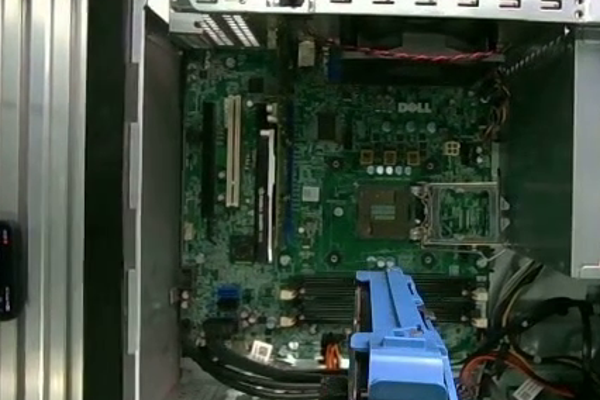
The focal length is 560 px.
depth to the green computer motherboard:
44.0 cm.
